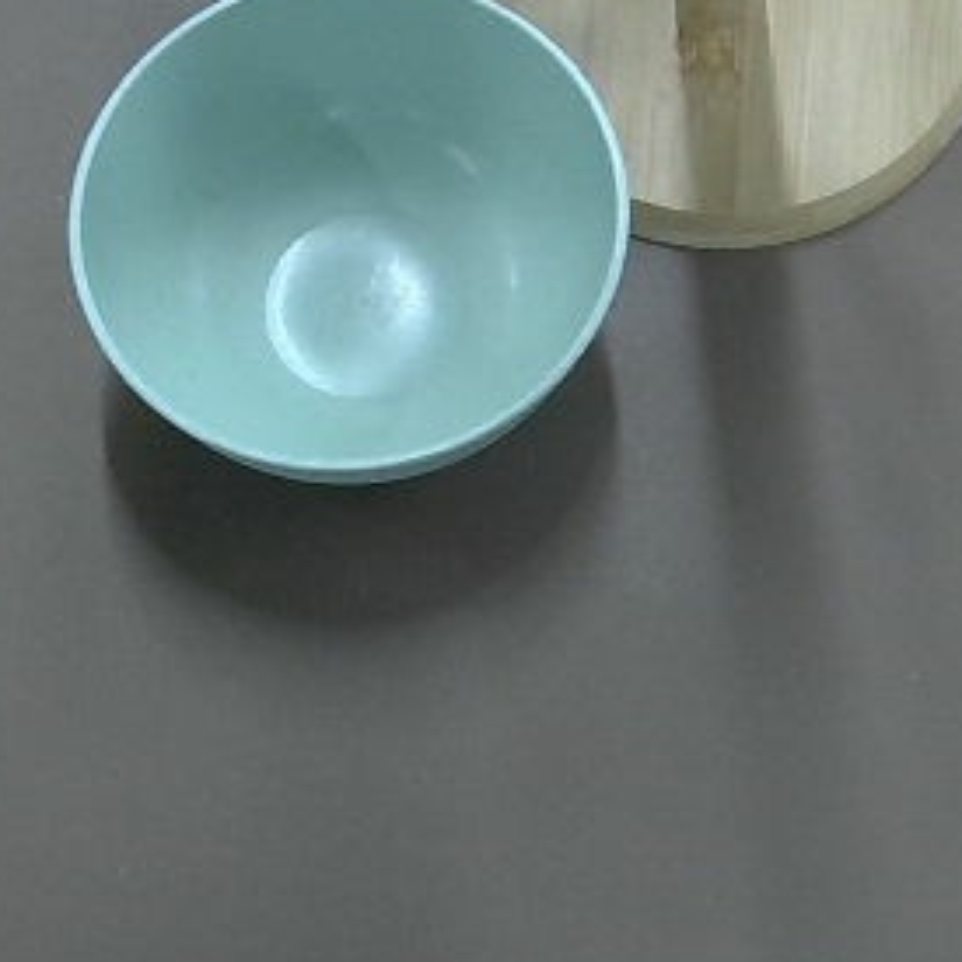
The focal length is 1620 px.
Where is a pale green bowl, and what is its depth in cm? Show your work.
Location: (348, 197)
Opposite edges: (160, 411), (539, 32)
Apparent span = √((539 - 160)² + (411 - 32)²) = 536 px
Real span ≈ 13.2 cm
Depth = focal length × real span / apparent span = 1620 × 13.2 / 536 = 39.9 cm
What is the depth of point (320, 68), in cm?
41.8
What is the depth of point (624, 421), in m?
0.426
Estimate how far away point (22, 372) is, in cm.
43.9
